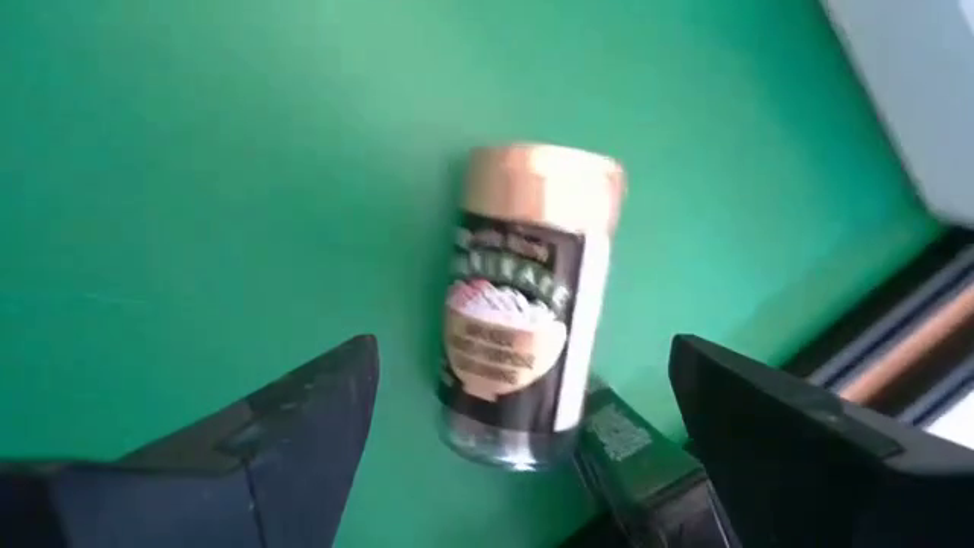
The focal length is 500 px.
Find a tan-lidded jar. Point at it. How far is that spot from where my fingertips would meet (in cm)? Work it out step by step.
Where the fingertips would meet: pixel (533, 361), depth ≈ 10.9 cm
Tan-lidded jar: pixel (545, 189), depth ≈ 15.9 cm
Ahead = object depth - fingertip depth = 15.9 - 10.9 = 5.0 cm
Right of the fingertips ≈ 0.9 cm
Down from the fingertips ≈ -4.6 cm
Total distance = √(ahead² + right² + down²) = √(5.0² + 0.9² + (-4.6)²) = 6.9 cm
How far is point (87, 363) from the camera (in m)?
0.194
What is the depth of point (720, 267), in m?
0.238
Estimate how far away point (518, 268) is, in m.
0.162
